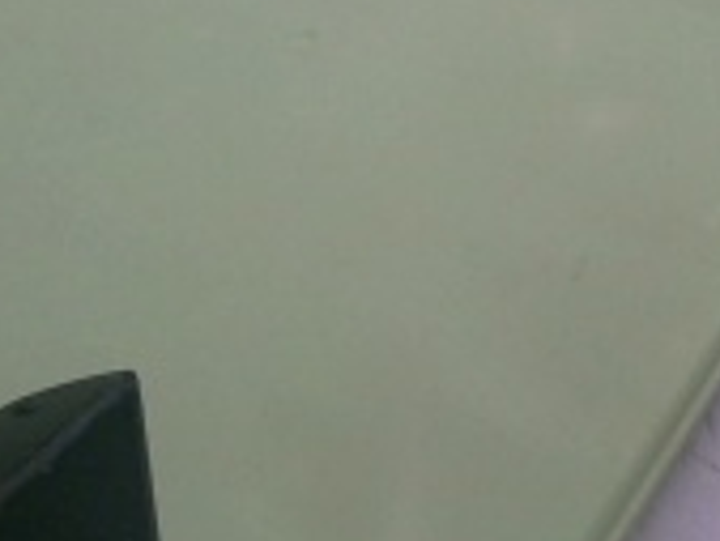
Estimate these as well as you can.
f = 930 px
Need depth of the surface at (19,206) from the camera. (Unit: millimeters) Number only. 289
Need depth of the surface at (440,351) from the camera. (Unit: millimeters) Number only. 219
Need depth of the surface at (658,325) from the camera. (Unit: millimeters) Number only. 206
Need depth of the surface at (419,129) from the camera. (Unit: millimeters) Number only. 264
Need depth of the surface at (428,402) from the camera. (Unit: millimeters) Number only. 212
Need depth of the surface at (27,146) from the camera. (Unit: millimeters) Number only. 305
